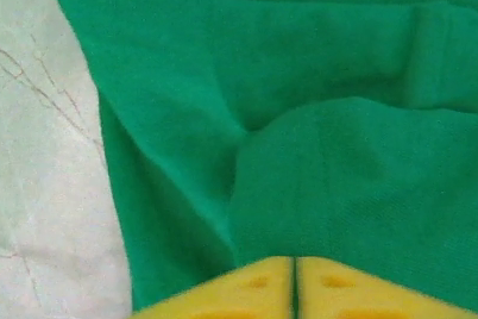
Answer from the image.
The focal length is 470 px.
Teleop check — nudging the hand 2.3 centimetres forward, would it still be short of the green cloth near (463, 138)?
Yes
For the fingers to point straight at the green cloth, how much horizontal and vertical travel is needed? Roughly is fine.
5 centimetres right / 1 centimetre up
